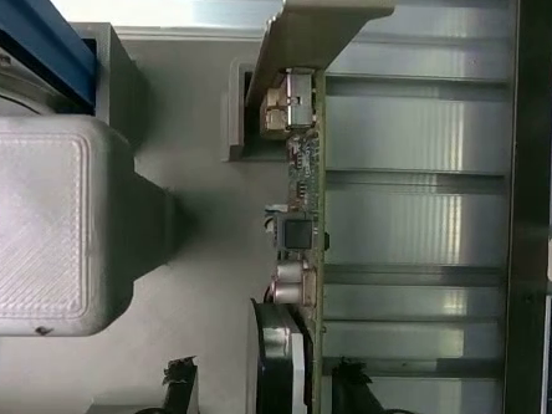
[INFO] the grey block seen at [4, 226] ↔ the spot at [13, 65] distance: 7 centimeters
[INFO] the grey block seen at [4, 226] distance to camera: 6 centimeters
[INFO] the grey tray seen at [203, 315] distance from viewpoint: 20 centimeters
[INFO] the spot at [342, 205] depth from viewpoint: 21 centimeters
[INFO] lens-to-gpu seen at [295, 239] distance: 13 centimeters
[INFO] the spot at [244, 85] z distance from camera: 16 centimeters
